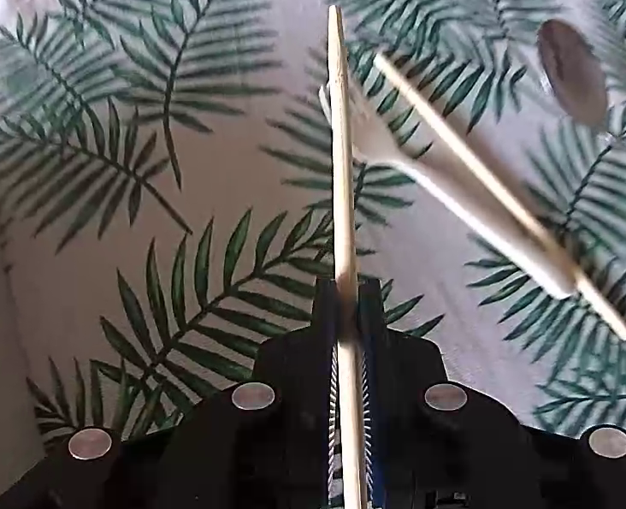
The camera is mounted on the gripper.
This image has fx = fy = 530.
is the spot at pixel x=79, y=137 further away than 20in from cam
=> No
distance from the spot at pixel x=164, y=189 to the white plastic fork located at x=435, y=180? It may not be in the frame, in which case answer 'can't see it'.
=> 4.9in
Tell me how far into the scene the spot at pixel x=525, y=384 sits, measured from the camera.
=> 8.2in
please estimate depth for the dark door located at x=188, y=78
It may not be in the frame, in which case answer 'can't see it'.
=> can't see it
